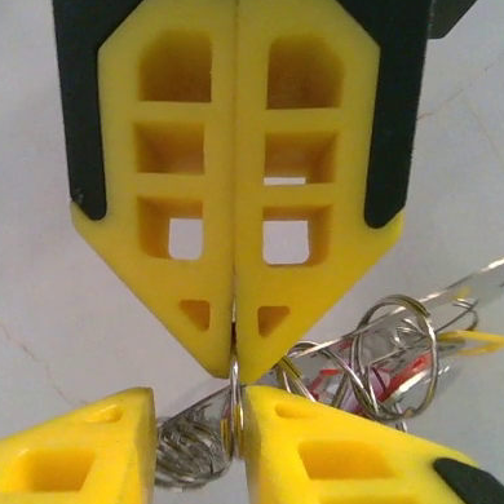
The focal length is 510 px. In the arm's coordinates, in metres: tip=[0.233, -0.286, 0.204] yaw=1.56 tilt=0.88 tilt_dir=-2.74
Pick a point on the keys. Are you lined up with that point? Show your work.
Keys: at (486, 279)
Spot straight below the gripper: (357, 401)
Error right in the picture: about 0.064 m
Error up in the picture: about 0.055 m
Picture right, in the arm's axes = (cos(yaw), sin(yaw)) = (cos(1.56), sin(1.56)) = (0.011, 1.000)
Picture up, in the arm's axes = (-sin(yaw), cos(yaw)) = (-1.000, 0.011)
Move = error right * picture right + error up * picture up = 0.064 * (0.011, 1.000) + 0.055 * (-1.000, 0.011) = (-0.054, 0.065) m
New position = tip + move = (0.233, -0.286) + (-0.054, 0.065) = (0.179, -0.221) m
Distance to move = sqrt((-0.054)^2 + 0.065^2) = 0.085 m
Lined up (within 0.02 m)? 0.085 >= 0.02, so no
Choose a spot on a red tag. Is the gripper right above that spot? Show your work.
Red tag: at (411, 368)
Spot straight below the gripper: (357, 401)
Error right in the picture: about 0.025 m
Error up in the picture: about 0.014 m
Picture right, in the arm's axes = (cos(yaw), sin(yaw)) = (cos(1.56), sin(1.56)) = (0.011, 1.000)
Picture up, in the arm's axes = (-sin(yaw), cos(yaw)) = (-1.000, 0.011)
Move = error right * picture right + error up * picture up = 0.025 * (0.011, 1.000) + 0.014 * (-1.000, 0.011) = (-0.014, 0.025) m
New position = tip + move = (0.233, -0.286) + (-0.014, 0.025) = (0.219, -0.261) m
Distance to move = sqrt((-0.014)^2 + 0.025^2) = 0.029 m
Lined up (within 0.02 m)? 0.029 >= 0.02, so no
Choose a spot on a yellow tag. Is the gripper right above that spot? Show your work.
Yellow tag: at (480, 337)
Spot straight below the gripper: (357, 401)
Error right in the picture: about 0.057 m
Error up in the picture: about 0.027 m
Picture right, in the arm's axes = (cos(yaw), sin(yaw)) = (cos(1.56), sin(1.56)) = (0.011, 1.000)
Picture up, in the arm's axes = (-sin(yaw), cos(yaw)) = (-1.000, 0.011)
Move = error right * picture right + error up * picture up = 0.057 * (0.011, 1.000) + 0.027 * (-1.000, 0.011) = (-0.026, 0.057) m
New position = tip + move = (0.233, -0.286) + (-0.026, 0.057) = (0.207, -0.229) m
Distance to move = sqrt((-0.026)^2 + 0.057^2) = 0.063 m
Lined up (within 0.02 m)? 0.063 >= 0.02, so no
